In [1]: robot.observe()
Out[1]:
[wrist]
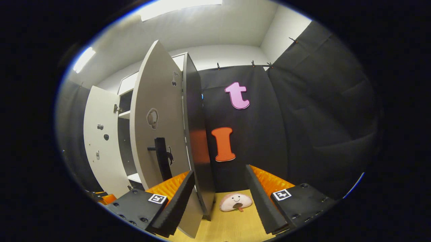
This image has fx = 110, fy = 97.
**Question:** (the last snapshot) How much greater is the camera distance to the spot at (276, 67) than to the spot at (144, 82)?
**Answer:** 65.5 cm

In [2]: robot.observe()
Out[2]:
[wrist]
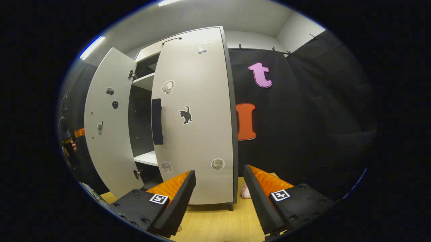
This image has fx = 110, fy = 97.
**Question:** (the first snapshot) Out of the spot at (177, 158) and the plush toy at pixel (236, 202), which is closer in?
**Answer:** The spot at (177, 158)

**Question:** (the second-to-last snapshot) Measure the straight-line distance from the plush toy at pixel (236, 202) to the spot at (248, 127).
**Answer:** 65.6 cm

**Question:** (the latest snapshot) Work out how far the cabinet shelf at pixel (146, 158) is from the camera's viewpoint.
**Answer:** 44.4 cm

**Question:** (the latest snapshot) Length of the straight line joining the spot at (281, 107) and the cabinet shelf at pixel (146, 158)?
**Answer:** 102.2 cm

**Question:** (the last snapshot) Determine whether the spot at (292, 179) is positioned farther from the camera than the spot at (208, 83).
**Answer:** Yep

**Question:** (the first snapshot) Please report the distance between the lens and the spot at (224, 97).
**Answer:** 90.4 cm

